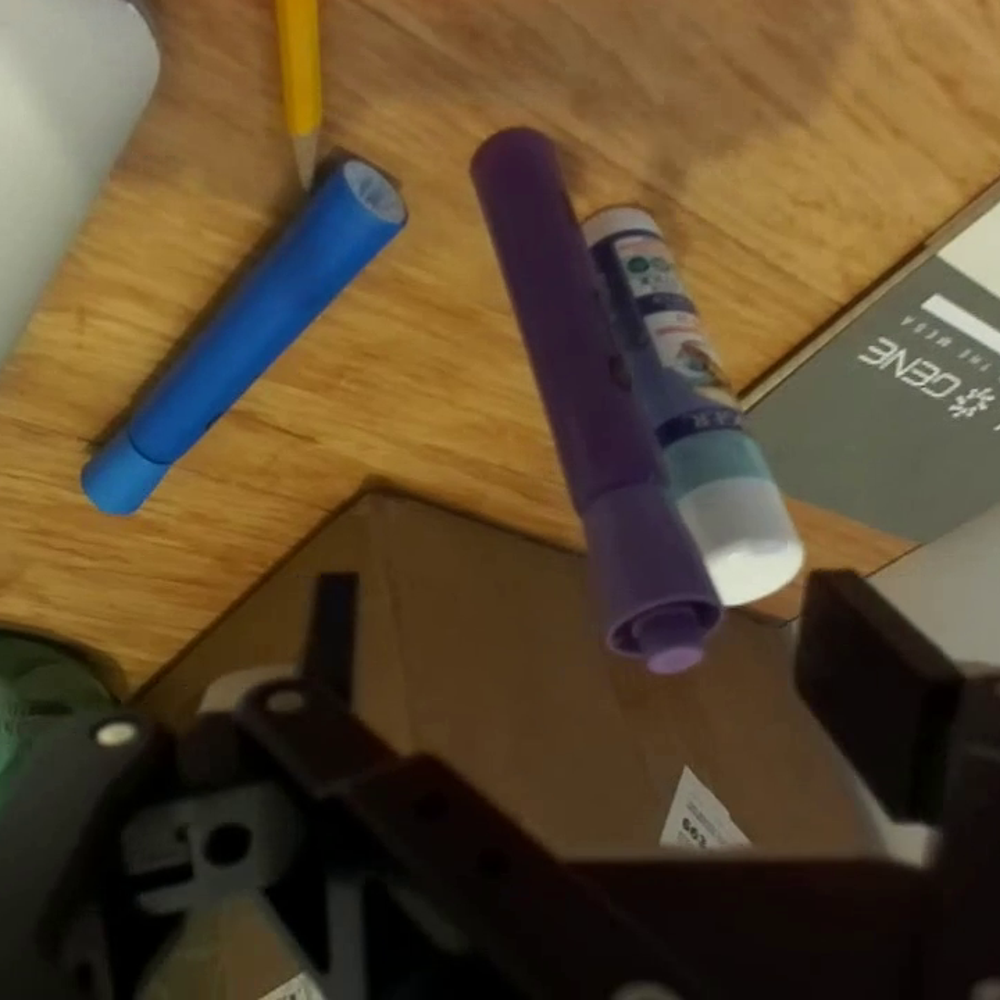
Question: I need the width of the blue marker @ (347, 224). Use a full sentence.
Answer: Edge to edge, the blue marker @ (347, 224) spans 0.7 inches.

Question: Which of the blue marker @ (347, 224) and the purple marker @ (656, 592) is the camera farther from? Use a full sentence.
Answer: Measured from the camera, the farther of the blue marker @ (347, 224) and the purple marker @ (656, 592) is the blue marker.

